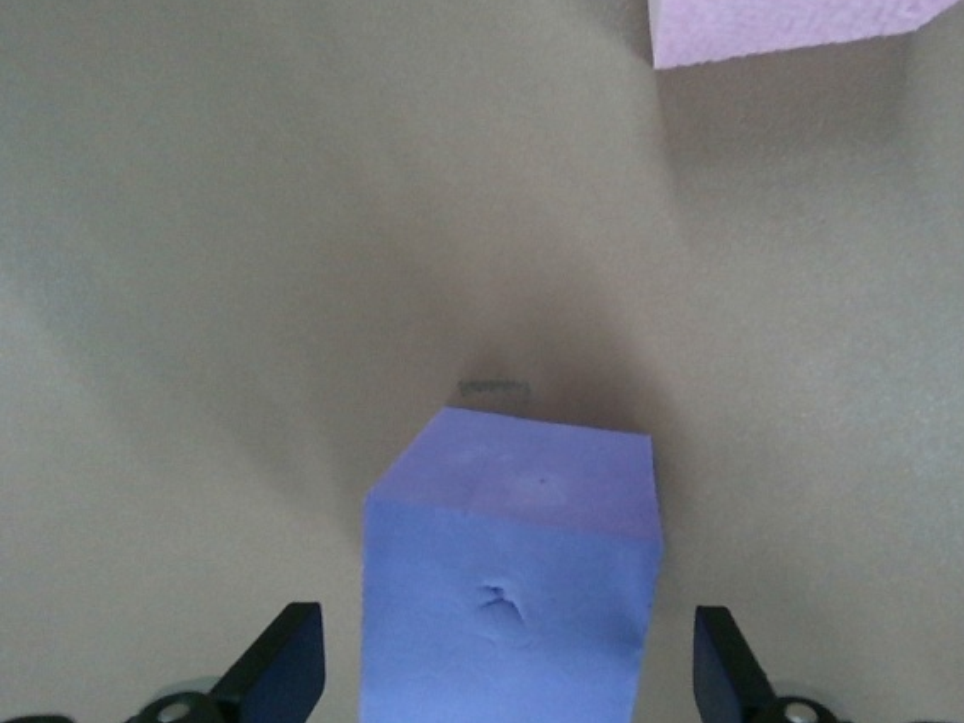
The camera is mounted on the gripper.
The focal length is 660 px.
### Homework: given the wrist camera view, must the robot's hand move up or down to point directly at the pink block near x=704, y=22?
Up, in the camera frame.

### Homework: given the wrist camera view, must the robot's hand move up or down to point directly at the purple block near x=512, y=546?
Up, in the camera frame.

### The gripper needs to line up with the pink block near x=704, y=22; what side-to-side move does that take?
Roughly 39 mm right.

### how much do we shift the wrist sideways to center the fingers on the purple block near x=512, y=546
3 mm right.

